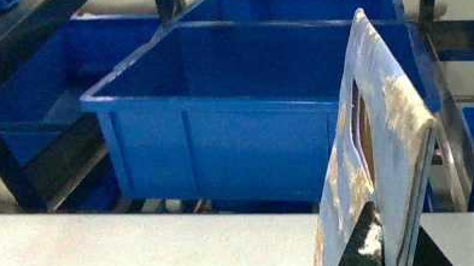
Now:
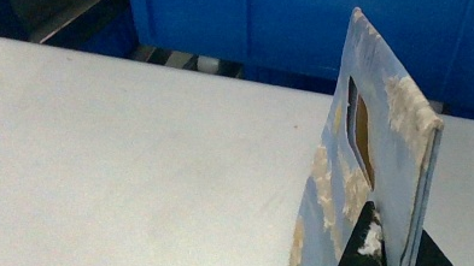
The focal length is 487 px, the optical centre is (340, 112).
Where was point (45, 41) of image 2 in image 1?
[57, 208]
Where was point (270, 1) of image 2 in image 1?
[206, 159]
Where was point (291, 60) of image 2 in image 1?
[227, 193]
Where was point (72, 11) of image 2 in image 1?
[73, 180]
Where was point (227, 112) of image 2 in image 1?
[184, 238]
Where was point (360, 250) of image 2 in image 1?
on the gripper
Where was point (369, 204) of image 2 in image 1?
on the gripper
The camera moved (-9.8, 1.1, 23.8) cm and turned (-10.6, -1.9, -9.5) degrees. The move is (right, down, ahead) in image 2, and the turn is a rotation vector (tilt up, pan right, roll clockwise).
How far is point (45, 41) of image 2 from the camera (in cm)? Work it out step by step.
Same point in image 1: (57, 208)
Lens distortion: too large to triangulate
Depth ≈ 50.2 cm
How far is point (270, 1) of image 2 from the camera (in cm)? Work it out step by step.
Same point in image 1: (206, 159)
Lens distortion: small
Without the rotation = (206, 159) rotated by (10.6, 1.9, 9.5) degrees = (224, 48)
Shift in y = 48 - 1 = 47 px
Pixels from centre = 48 - 112 = -64 px
Depth = (focal length * move down - pixels from centre * move ahead) / shift = (487 * 1.1 - (-64) * 23.8) / 47 = (535.7 - (-1523.2)) / 47 = 2058.9 / 47 = 43.8 cm
